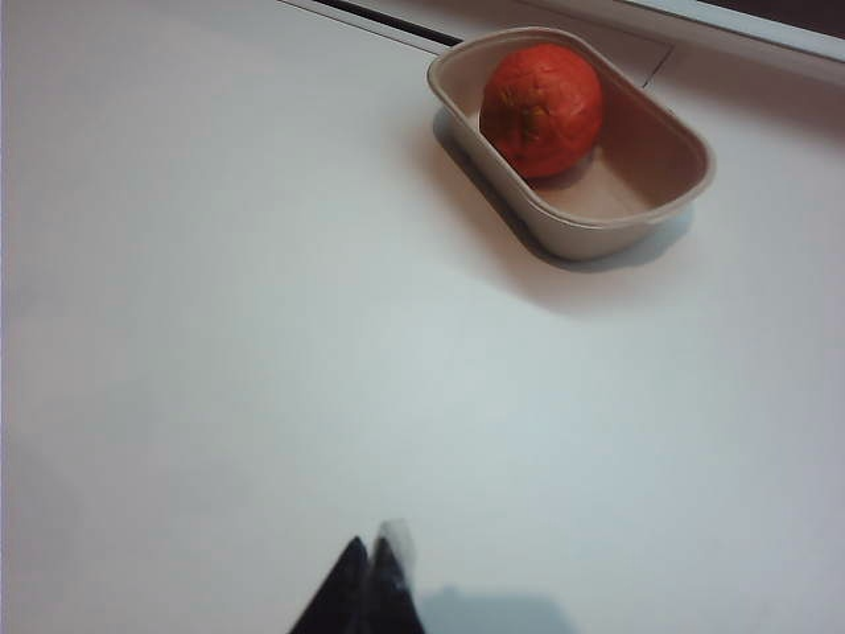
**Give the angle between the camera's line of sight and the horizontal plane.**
about 53 degrees

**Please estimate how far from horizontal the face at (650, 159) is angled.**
about 74 degrees

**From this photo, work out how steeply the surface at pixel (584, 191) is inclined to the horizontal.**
about 0 degrees

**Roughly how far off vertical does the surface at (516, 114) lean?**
about 29 degrees

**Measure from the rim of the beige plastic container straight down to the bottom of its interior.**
about 5 cm

